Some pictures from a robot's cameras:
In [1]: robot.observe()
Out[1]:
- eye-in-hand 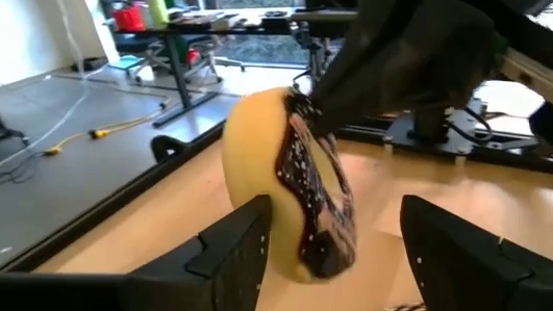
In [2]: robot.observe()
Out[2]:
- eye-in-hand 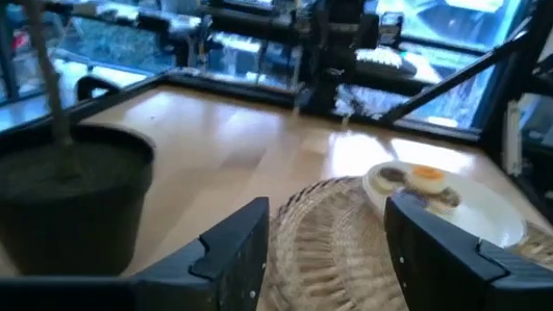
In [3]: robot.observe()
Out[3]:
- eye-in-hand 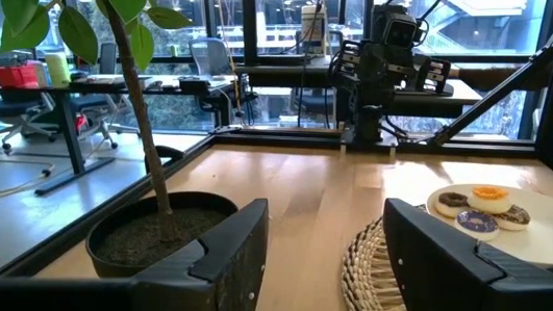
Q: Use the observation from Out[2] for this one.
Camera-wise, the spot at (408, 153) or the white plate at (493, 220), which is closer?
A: The white plate at (493, 220)
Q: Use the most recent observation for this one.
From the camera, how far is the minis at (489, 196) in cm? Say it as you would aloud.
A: Forty-one centimetres
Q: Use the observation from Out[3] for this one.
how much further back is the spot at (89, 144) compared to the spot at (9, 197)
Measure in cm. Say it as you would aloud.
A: One hundred thirty-five centimetres
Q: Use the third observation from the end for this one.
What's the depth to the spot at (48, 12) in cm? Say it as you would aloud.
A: Four hundred thirty-nine centimetres
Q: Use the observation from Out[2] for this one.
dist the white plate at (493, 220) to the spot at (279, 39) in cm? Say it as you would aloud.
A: Eighty-one centimetres
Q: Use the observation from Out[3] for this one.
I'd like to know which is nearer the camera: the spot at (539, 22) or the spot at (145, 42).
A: The spot at (145, 42)
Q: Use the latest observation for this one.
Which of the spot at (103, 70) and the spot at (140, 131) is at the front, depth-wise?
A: The spot at (140, 131)
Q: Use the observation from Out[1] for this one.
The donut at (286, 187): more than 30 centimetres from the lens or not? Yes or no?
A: No
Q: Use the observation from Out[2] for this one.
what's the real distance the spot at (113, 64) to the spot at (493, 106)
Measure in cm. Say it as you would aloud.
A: Four hundred twenty-six centimetres
